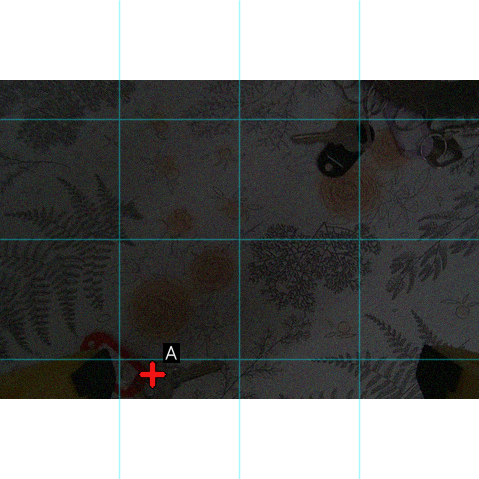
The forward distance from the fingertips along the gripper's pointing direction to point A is 6.7 centimeters.
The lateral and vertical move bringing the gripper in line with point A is 6.7 centimeters to the left and 8.0 centimeters down.
